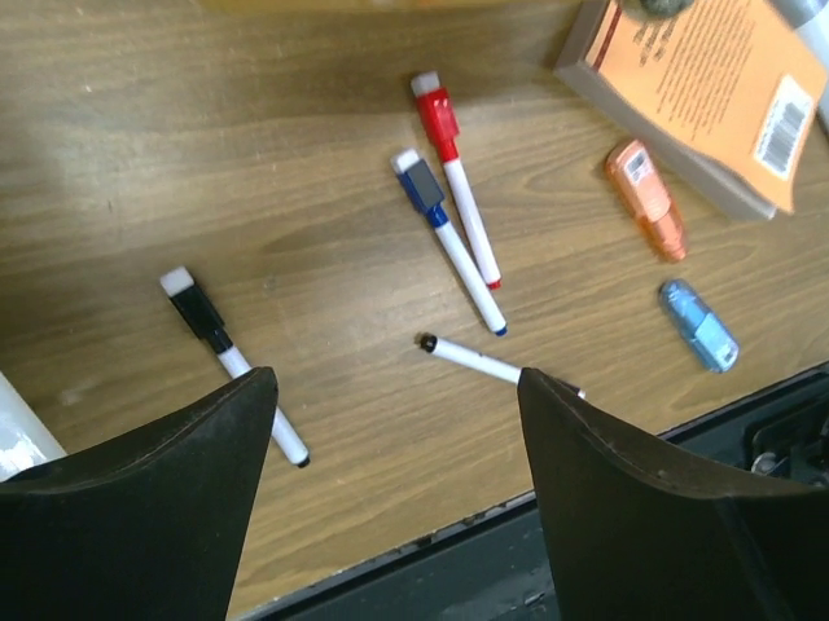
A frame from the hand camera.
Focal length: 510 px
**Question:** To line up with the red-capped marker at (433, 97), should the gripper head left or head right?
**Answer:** right

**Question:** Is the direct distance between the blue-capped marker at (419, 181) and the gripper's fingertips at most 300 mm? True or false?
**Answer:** true

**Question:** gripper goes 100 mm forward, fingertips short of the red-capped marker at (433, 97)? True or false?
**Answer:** true

